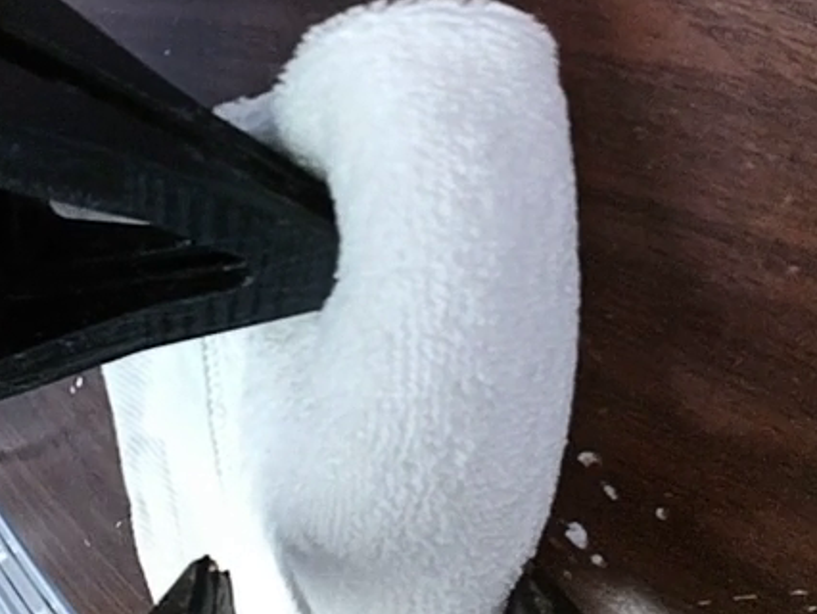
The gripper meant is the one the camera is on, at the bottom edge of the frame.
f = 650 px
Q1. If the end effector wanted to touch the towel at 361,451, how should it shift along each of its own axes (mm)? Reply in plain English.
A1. Getting the fingertips onto the towel at 361,451 requires moving 0 millimetres to the left, 23 millimetres up and 9 millimetres forward.

